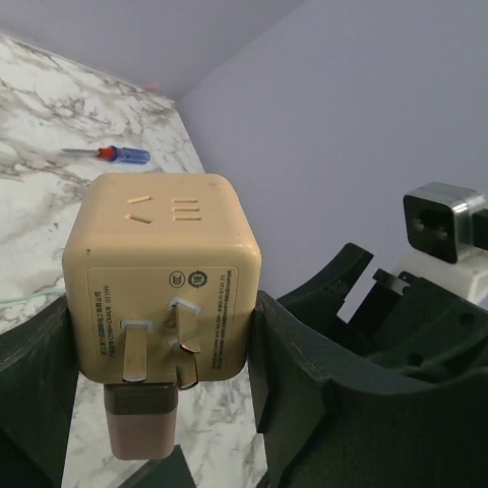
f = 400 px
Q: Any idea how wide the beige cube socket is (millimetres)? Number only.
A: 55
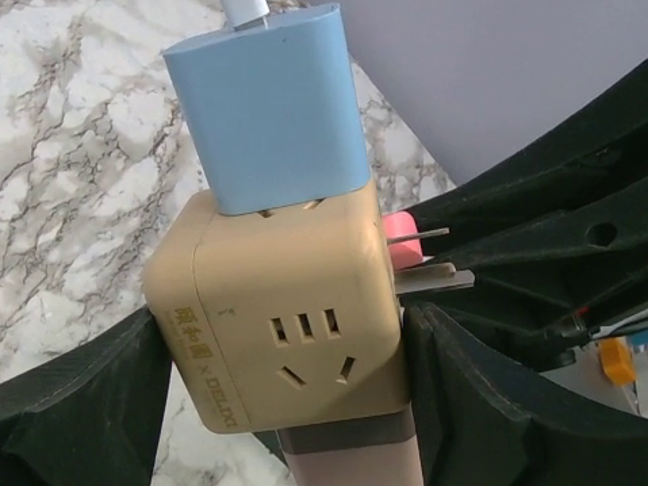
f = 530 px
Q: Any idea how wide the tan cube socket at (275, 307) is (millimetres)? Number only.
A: 56
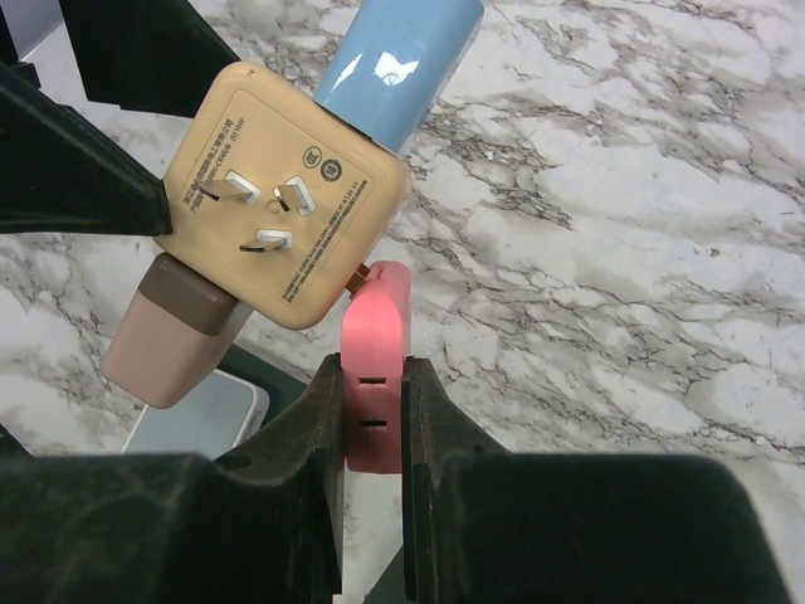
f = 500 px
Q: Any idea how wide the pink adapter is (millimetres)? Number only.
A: 16
